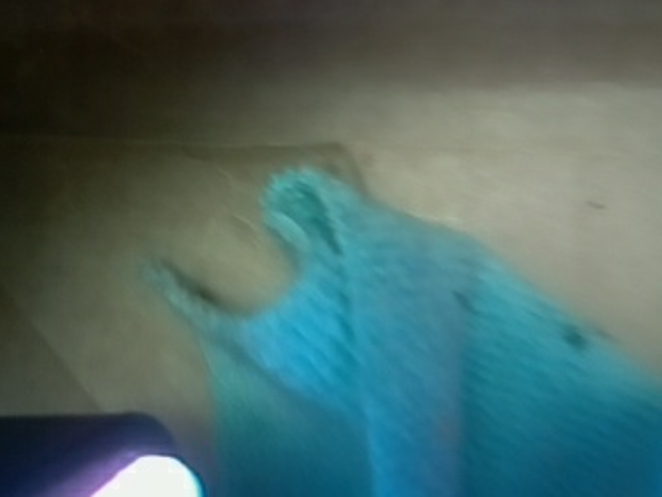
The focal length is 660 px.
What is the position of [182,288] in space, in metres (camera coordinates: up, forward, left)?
(-0.007, 0.114, 0.025)

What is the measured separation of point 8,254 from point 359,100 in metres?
0.066

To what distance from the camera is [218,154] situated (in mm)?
115

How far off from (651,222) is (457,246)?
1.28 inches

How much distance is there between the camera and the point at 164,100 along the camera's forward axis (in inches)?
4.49

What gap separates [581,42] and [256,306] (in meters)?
0.069

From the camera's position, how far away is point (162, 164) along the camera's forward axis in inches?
4.57

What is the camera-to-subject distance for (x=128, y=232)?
0.381 ft

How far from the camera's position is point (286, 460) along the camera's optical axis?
0.107 metres

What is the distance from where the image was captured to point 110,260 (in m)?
0.116

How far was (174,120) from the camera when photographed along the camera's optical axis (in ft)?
0.378

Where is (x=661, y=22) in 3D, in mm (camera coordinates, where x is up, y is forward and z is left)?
(36, 98, -52)

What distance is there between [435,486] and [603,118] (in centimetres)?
6.6

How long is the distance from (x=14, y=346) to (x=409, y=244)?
2.75 inches

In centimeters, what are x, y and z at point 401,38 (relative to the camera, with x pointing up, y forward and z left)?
(3.5, 10.7, -1.1)

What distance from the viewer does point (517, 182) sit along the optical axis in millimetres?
107

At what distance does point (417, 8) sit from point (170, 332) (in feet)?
0.219

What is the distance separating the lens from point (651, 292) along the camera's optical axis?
0.102 metres
